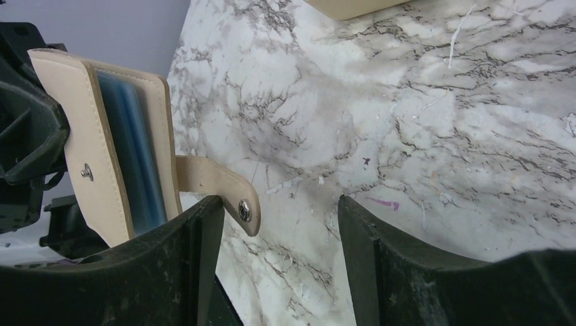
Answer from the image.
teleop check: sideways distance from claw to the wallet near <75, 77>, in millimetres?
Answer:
left 80 millimetres
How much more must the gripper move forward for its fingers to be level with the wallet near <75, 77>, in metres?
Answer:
0.020 metres
